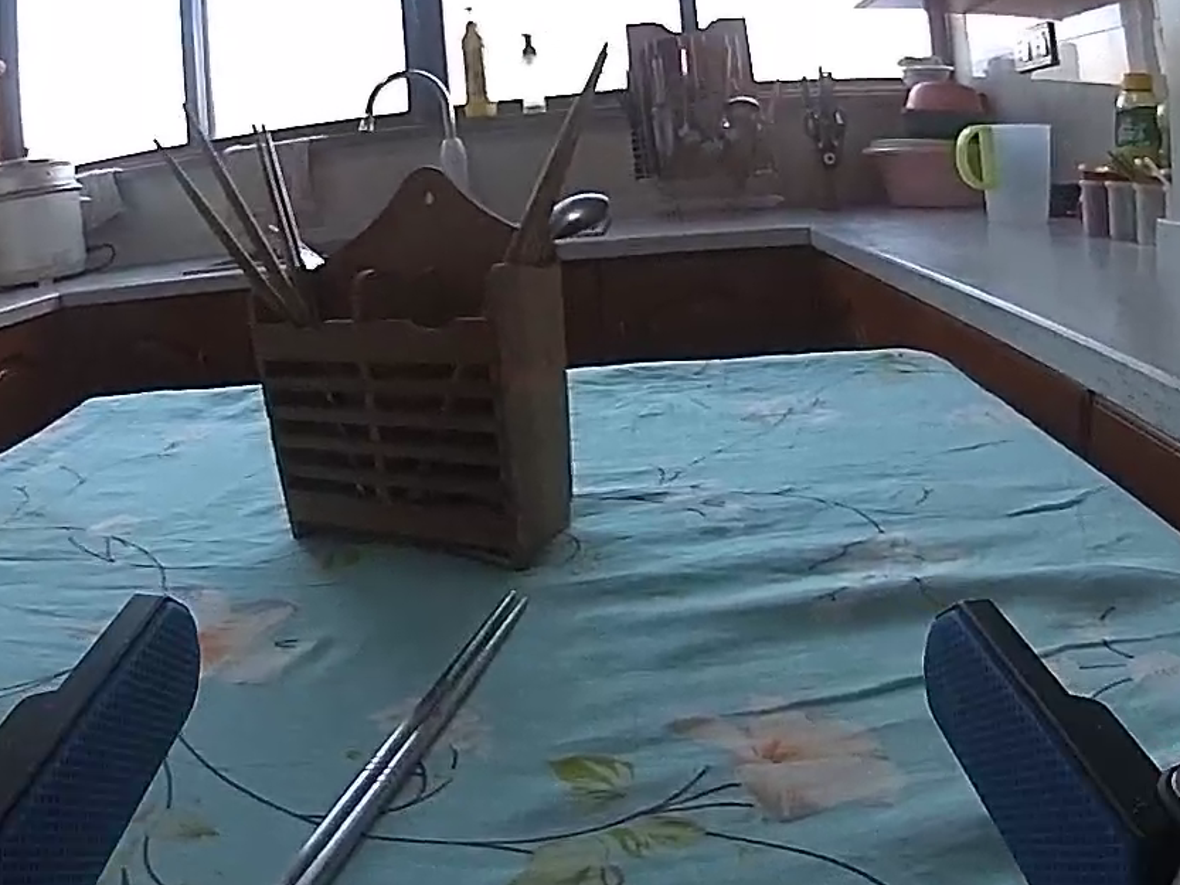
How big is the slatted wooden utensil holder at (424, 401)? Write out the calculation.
Actual size ~ 18.8 cm
Edges: (402, 182), (417, 543)
Size in pixels = sqrt((417 - 402)**2 + (543 - 182)**2) = 361 px
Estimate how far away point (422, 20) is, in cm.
208.2
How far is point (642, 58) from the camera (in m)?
1.72
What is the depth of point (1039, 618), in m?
0.28
